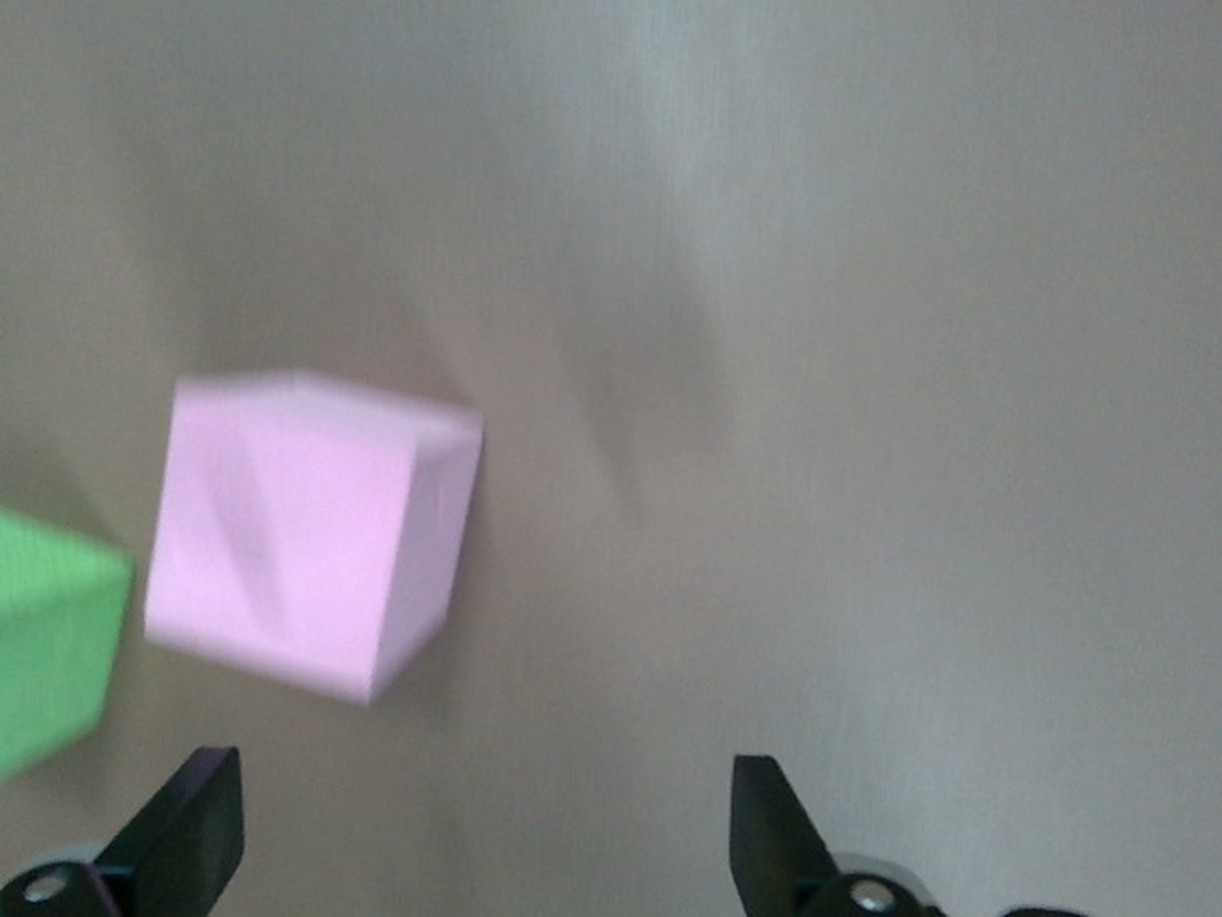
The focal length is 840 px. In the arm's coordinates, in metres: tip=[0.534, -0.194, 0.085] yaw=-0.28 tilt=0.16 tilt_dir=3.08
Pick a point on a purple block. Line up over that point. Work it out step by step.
Purple block: pixel (315, 496)
Where the gripper would land: (553, 648)
Offset right in the picture ≈ -0.045 m
Offset up in the picture ≈ 0.056 m
Picture right, in the arm's axes = (cos(yaw), sin(yaw)) = (cos(-0.28), sin(-0.28)) = (0.961, -0.276)
Picture up, in the arm's axes = (-sin(yaw), cos(yaw)) = (0.276, 0.961)
Move = offset right × picture right + offset up × picture up = -0.045 × (0.961, -0.276) + 0.056 × (0.276, 0.961) = (-0.028, 0.066) m
Goal = tip + move = (0.534, -0.194) + (-0.028, 0.066) = (0.506, -0.128) m
Distance to move = √((-0.028)² + 0.066²) = 0.072 m
Lined up to begin with (within 0.02 m)? 0.072 ≥ 0.02, so no
